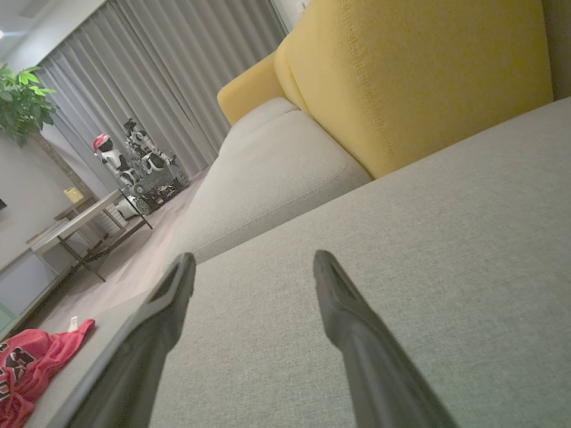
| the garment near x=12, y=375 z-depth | 14.2in. |
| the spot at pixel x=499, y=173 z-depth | 12.9in. |
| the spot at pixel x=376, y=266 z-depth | 11.3in. |
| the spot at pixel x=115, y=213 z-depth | 131.9in. |
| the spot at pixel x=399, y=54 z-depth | 19.7in. |
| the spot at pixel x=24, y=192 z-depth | 104.0in. |
